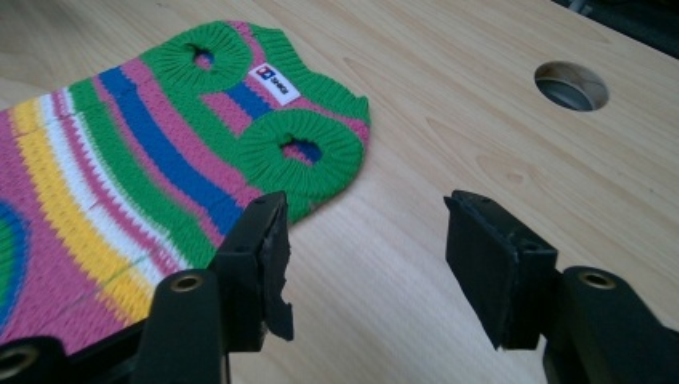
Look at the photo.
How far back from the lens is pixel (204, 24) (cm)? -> Close to 24.4 centimetres.
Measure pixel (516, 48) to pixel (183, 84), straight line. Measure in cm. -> My estimate is 24.0 centimetres.
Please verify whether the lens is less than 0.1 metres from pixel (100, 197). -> no
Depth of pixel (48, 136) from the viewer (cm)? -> 19.6 centimetres from the camera.
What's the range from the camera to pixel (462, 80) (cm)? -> It's 24.1 centimetres away.
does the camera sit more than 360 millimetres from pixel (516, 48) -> no
